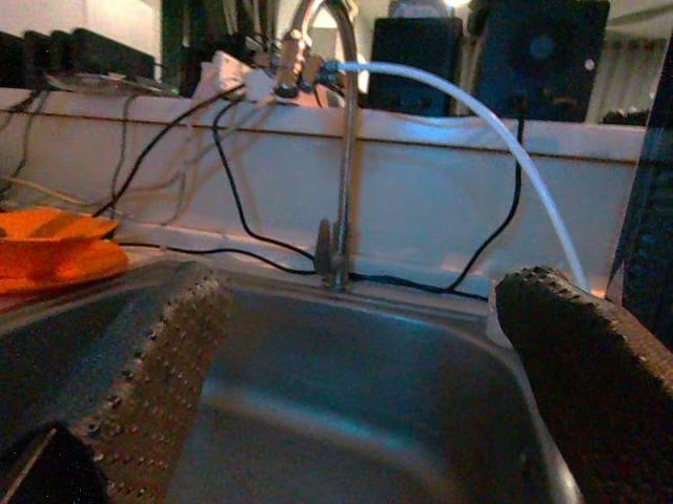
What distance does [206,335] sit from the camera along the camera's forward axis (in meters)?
0.085

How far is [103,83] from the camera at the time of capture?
0.615 metres

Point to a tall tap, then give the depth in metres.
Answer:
(343, 210), 0.542 metres

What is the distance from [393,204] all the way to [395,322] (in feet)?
0.543

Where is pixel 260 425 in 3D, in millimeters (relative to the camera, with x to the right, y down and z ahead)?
(-96, 227, 535)

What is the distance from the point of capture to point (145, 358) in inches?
2.46

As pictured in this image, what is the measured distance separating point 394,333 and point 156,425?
0.451m

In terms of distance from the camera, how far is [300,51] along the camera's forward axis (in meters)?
0.341

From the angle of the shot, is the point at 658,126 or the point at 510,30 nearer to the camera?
the point at 658,126

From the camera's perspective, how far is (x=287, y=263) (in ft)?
2.024

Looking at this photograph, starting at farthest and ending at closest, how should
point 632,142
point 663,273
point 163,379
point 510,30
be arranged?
1. point 510,30
2. point 632,142
3. point 663,273
4. point 163,379

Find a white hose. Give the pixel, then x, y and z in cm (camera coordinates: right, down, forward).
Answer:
(494,126), at (11.0, -8.3, 28.8)

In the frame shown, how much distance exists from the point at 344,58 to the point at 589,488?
47.6 cm

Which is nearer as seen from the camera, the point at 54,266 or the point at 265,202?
the point at 54,266

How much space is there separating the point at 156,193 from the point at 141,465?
2.234 feet

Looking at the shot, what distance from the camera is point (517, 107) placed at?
0.536 meters

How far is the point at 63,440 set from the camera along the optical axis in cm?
5.1

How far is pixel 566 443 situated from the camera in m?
0.077

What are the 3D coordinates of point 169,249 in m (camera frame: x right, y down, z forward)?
(-0.266, 0.003, 0.678)
